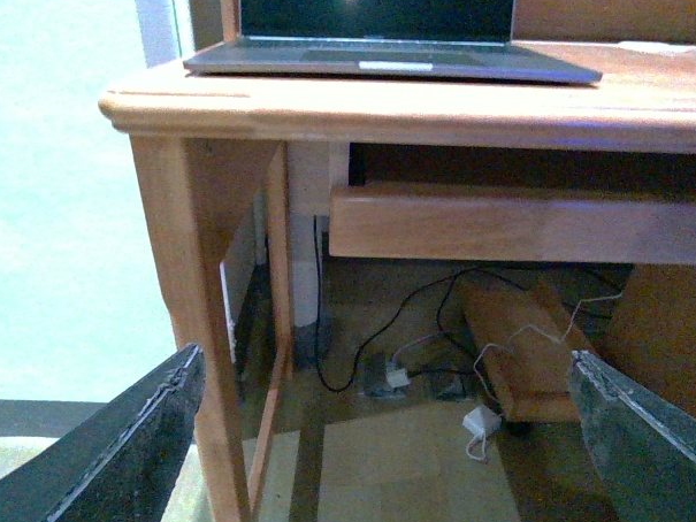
From where the picture was taken, point (213, 254) is about 373 millimeters away.
Point (336, 144) lies at roughly 293 millimeters from the camera.
The depth of point (58, 328) is 740 millimeters.
The distance from the camera to point (345, 342) exceeds that to point (637, 517) by 1103 millimeters.
